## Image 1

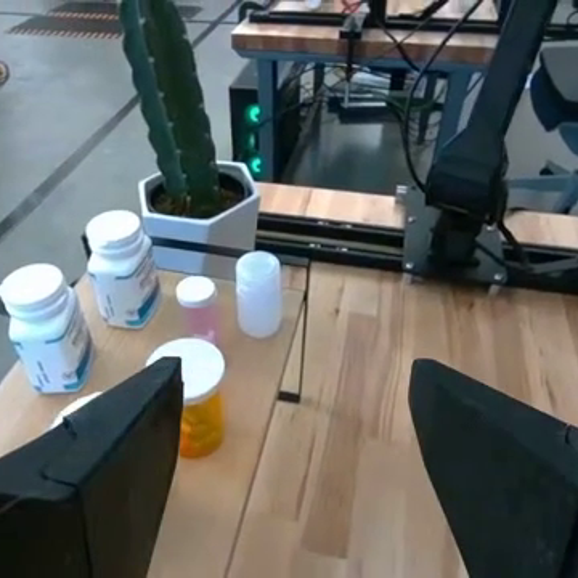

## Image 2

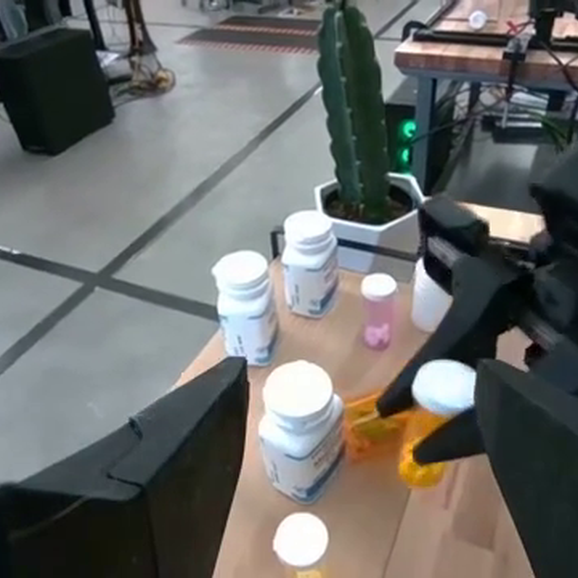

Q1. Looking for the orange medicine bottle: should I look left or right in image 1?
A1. left

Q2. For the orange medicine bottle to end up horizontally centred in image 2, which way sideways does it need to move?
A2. left

